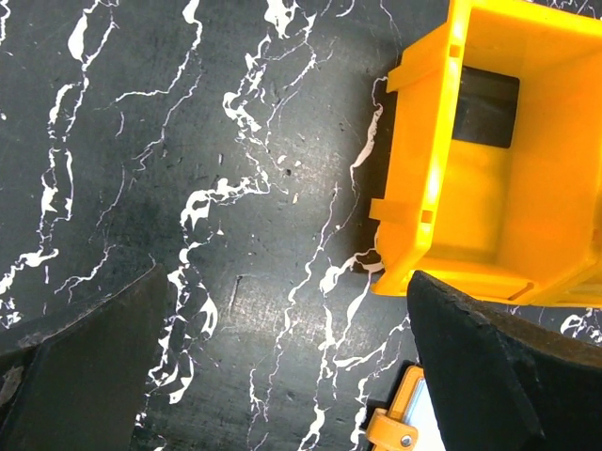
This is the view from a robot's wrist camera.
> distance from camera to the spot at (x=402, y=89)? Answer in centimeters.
~26 cm.
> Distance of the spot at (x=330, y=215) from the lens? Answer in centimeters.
~29 cm.
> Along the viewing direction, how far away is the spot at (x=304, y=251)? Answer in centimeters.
~29 cm.
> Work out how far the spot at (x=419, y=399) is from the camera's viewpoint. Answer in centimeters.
~31 cm.
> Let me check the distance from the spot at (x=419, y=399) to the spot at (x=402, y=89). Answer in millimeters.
~225 mm.
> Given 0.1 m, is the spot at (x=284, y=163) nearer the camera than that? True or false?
False.
